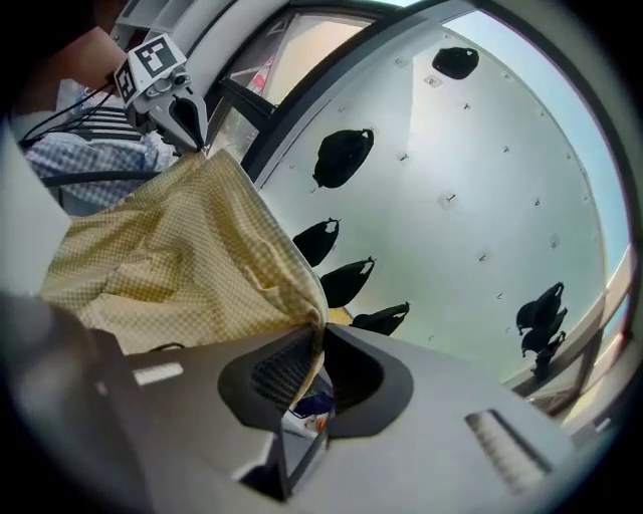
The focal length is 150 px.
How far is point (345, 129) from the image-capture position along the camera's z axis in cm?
47.5

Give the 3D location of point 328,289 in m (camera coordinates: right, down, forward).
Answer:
(0.025, 0.154, 0.593)

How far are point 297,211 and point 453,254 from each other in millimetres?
606

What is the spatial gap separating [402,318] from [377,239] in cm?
32.5

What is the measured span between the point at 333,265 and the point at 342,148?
0.451 metres

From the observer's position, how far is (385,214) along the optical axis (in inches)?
19.10

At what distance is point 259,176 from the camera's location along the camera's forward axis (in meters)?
0.621

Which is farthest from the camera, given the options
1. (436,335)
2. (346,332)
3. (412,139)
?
(436,335)

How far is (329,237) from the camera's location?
1.897 feet

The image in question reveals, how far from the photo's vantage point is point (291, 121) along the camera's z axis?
0.474 meters

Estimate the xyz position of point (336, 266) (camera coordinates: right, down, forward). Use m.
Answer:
(0.057, 0.062, 0.601)

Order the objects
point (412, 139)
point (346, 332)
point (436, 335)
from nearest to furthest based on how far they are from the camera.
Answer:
point (346, 332)
point (412, 139)
point (436, 335)

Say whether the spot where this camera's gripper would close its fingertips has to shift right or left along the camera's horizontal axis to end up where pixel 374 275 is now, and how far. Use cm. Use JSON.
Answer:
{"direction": "right", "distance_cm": 20.1}

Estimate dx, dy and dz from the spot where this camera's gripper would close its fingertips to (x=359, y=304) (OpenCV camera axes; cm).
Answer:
(15.9, 16.7, 48.6)

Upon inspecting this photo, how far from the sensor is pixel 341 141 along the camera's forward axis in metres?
0.487

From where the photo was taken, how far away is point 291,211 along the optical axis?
643mm

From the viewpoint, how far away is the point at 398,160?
427 millimetres

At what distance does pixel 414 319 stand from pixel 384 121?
73.5cm

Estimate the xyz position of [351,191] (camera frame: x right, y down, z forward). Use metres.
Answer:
(0.105, -0.214, 0.518)

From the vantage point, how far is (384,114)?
404 mm

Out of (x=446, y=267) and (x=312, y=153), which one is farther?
(x=312, y=153)

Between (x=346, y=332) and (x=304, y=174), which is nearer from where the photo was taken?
(x=346, y=332)

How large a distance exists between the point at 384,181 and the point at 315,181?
25.8 centimetres

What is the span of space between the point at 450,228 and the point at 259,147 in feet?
2.508

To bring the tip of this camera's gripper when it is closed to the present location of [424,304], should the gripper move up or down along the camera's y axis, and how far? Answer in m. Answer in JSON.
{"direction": "down", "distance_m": 0.145}

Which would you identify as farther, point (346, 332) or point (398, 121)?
point (398, 121)

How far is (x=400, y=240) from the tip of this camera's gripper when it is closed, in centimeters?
47.1
